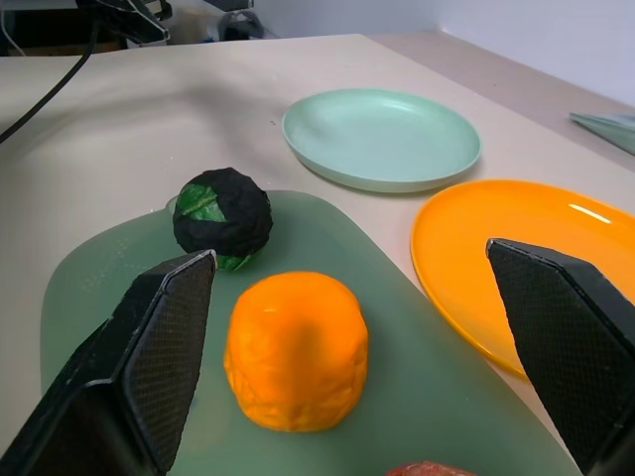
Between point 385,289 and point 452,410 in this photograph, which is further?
point 385,289

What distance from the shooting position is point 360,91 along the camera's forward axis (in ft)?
1.570

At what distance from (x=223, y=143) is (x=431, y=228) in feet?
0.755

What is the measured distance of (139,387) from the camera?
2.37 inches

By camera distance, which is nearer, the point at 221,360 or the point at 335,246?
the point at 221,360

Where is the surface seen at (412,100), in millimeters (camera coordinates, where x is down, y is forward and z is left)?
(-165, 469, -120)

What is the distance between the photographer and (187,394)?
0.255ft

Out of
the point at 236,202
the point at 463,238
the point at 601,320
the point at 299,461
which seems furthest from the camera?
the point at 463,238

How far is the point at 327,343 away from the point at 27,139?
39.2 centimetres

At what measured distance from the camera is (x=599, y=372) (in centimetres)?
6.3

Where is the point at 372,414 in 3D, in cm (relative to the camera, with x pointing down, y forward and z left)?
(8.9, 19.6, -3.0)

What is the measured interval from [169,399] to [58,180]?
1.130ft

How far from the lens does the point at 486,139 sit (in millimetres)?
454

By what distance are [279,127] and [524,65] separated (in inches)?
19.32

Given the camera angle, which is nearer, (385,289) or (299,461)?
(299,461)

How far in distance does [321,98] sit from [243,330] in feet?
1.173

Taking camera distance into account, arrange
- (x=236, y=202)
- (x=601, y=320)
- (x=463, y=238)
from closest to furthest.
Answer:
1. (x=601, y=320)
2. (x=236, y=202)
3. (x=463, y=238)

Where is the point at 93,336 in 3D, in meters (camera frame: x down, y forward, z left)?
(0.016, 0.064, 0.036)

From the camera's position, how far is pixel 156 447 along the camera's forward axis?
65 millimetres

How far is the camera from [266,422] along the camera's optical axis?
0.162 meters

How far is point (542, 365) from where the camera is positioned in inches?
3.08

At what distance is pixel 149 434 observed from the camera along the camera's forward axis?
0.063 metres

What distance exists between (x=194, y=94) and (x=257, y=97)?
8.0 cm
